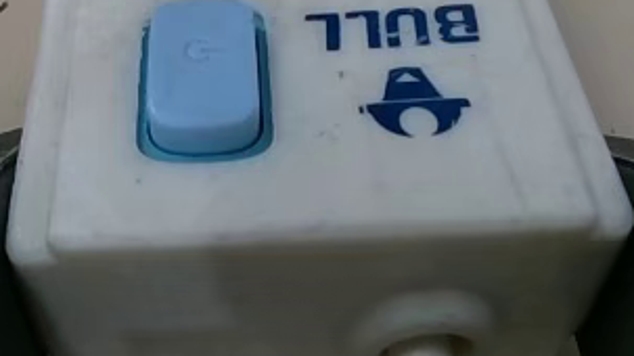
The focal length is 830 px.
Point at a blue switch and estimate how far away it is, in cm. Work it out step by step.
Pixel: (204, 61)
Endpoints: (143, 78), (260, 78)
Span in the image = 260 - 143 = 117 px
Physical span ≈ 1.1 cm
Depth = focal length · physical span / span in the image = 830 · 1.1 / 117 = 7.8 cm
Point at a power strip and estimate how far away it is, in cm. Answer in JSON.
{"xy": [314, 147], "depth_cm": 7.5}
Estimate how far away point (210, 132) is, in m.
0.073
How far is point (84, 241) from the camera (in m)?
0.069
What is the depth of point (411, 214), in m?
0.070
